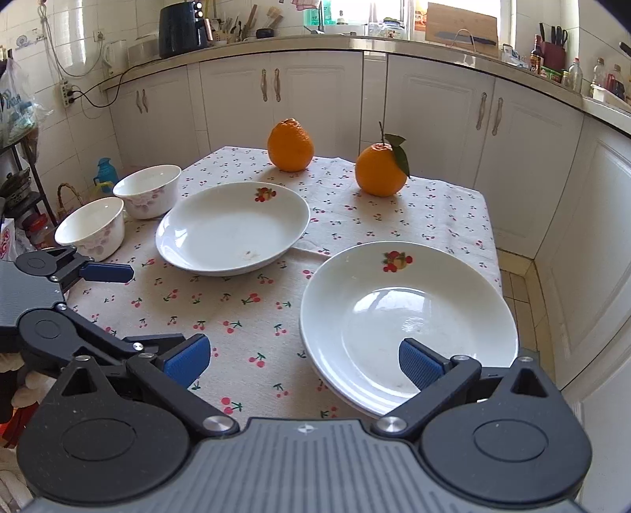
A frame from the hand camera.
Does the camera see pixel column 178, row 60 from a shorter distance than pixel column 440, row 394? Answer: No.
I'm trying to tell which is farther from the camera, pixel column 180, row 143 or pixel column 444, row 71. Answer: pixel column 180, row 143
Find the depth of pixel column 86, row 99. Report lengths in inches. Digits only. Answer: 46.0
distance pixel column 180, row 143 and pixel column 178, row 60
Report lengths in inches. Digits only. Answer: 18.6
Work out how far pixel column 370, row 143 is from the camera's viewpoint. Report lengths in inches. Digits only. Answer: 40.5
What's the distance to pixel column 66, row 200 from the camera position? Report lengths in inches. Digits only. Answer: 50.2
